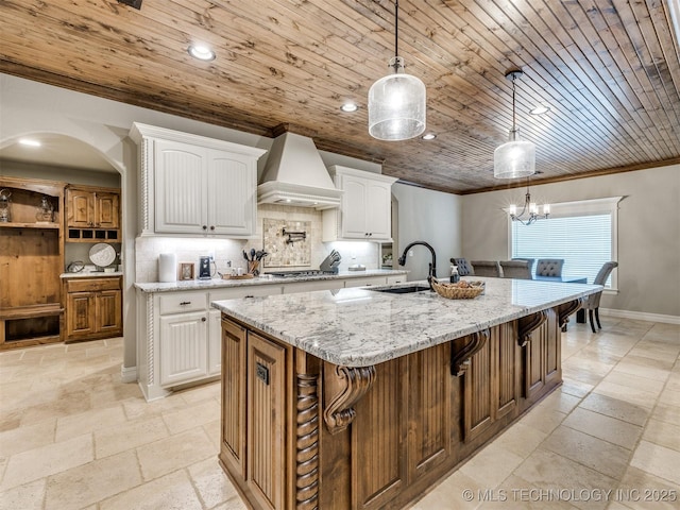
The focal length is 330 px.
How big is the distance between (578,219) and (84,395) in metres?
8.09

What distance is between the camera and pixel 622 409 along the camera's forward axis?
2.64 m

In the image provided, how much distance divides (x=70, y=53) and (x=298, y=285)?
2684 millimetres

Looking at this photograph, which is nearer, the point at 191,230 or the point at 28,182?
the point at 191,230

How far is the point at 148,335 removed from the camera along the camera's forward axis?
9.28ft

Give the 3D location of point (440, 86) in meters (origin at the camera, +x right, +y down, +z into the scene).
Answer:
(0.91, -1.53, 2.98)

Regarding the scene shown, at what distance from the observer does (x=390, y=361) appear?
1.53m

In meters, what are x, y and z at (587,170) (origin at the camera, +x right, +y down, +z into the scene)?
(4.63, -1.58, 6.14)

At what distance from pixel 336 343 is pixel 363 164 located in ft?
14.4

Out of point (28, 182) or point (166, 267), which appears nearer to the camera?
point (166, 267)

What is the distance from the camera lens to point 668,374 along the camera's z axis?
332 cm

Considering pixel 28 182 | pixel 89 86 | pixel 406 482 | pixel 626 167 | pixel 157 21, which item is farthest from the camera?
pixel 626 167

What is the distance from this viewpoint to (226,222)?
138 inches

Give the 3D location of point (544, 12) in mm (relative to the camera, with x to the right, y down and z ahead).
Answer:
(1282, -1522, 2055)

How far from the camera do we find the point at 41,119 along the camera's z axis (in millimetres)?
2797

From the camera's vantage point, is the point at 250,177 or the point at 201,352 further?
the point at 250,177

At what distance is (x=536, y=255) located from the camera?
23.3 feet

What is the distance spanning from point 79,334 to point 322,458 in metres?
4.79

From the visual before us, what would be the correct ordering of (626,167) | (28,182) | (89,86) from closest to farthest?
(89,86) → (28,182) → (626,167)

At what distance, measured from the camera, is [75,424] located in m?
2.43

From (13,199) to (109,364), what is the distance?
3019mm

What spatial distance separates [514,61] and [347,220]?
2.55m

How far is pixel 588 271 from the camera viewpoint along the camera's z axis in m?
6.37
